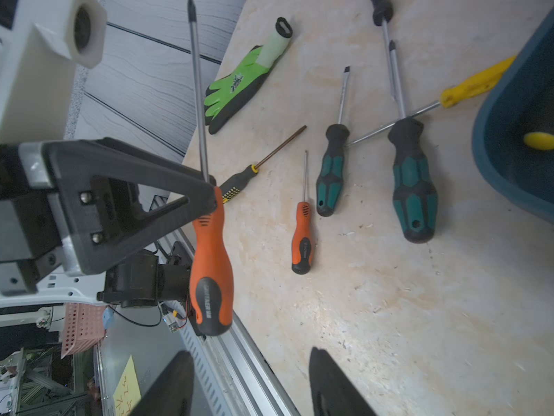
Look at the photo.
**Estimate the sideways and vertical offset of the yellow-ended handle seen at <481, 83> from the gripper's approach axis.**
18.5 centimeters to the right / 9.7 centimeters up.

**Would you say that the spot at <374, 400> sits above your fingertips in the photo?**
No.

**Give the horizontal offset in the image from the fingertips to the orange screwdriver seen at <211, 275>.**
2.8 centimeters to the left.

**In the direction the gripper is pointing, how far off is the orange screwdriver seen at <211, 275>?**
Around 6.3 centimeters.

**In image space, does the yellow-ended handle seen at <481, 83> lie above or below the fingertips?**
Above.

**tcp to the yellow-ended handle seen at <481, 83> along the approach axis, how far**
Around 15.6 centimeters.

